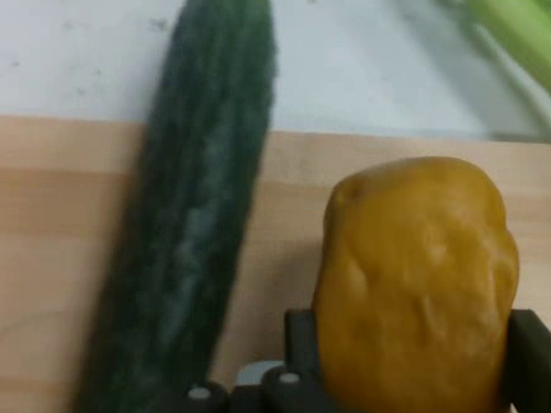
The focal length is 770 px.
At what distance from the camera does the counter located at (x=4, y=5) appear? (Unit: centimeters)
30.6 cm
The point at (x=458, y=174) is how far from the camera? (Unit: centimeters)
17.2 cm
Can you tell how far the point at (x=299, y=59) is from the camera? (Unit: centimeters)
30.1 cm
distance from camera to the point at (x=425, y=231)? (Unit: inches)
6.4 in
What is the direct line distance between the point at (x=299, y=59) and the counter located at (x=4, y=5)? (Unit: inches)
4.6 in
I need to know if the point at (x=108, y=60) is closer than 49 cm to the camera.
Yes
